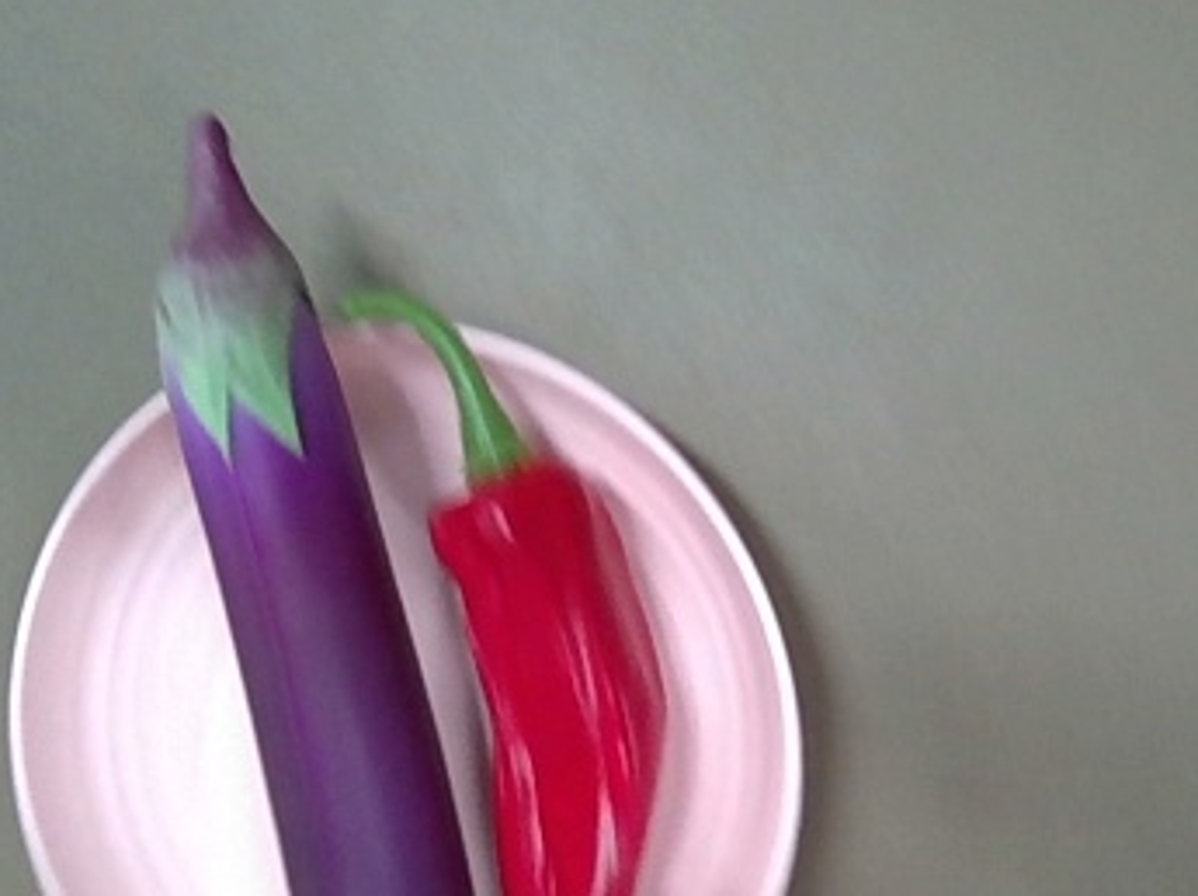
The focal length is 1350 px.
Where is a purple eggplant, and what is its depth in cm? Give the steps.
Location: (345, 797)
Edges: (249, 703), (419, 665)
Apparent size = √((419 − 249)² + (703 − 665)²) = 174 px
Actual size ≈ 3.7 cm
Depth = focal length × actual size / apparent size = 1350 × 3.7 / 174 = 28.7 cm
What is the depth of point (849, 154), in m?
0.312
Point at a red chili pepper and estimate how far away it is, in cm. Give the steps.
Location: (557, 734)
Edges: (468, 642), (633, 598)
Apparent size = √((633 − 468)² + (642 − 598)²) = 171 px
Actual size ≈ 3.7 cm
Depth = focal length × actual size / apparent size = 1350 × 3.7 / 171 = 29.2 cm
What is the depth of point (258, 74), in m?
0.335
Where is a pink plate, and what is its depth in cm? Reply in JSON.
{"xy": [116, 765], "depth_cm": 34.5}
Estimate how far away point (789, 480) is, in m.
0.322
